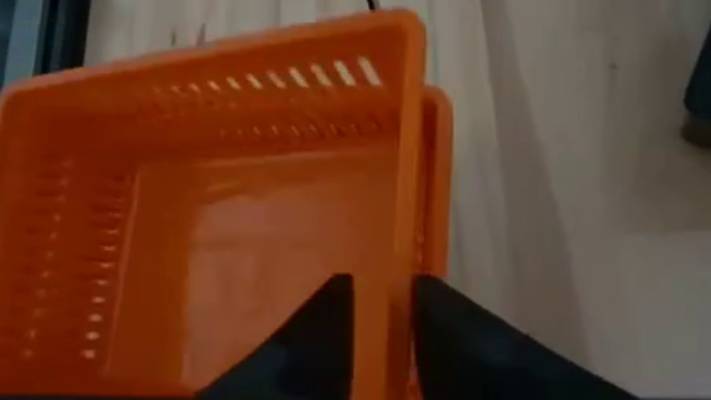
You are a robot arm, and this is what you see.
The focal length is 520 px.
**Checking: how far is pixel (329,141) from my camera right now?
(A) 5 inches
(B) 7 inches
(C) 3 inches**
B

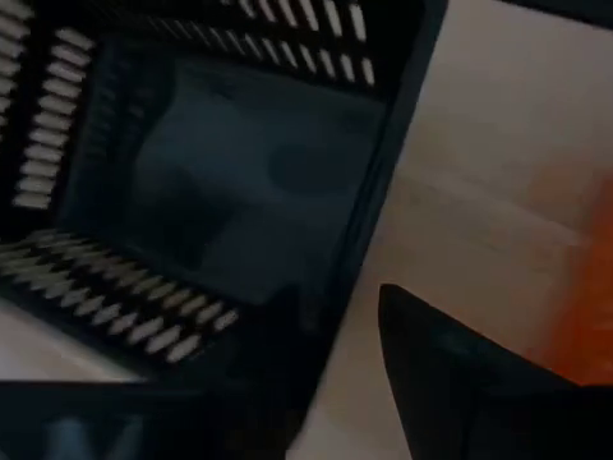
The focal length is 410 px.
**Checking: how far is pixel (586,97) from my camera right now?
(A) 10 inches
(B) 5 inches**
B

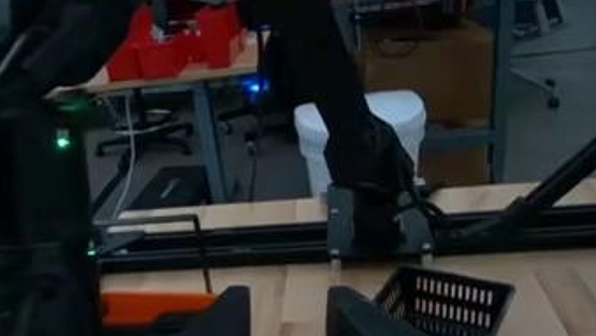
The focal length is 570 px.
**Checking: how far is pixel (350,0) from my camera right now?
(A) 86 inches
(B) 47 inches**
A

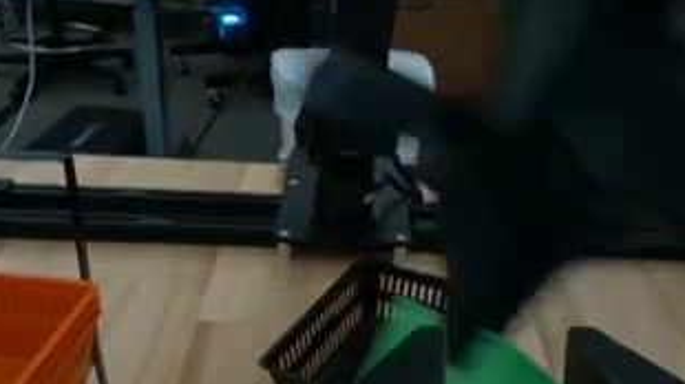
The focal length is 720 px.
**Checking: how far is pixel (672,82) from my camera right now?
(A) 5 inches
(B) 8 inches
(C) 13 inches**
B

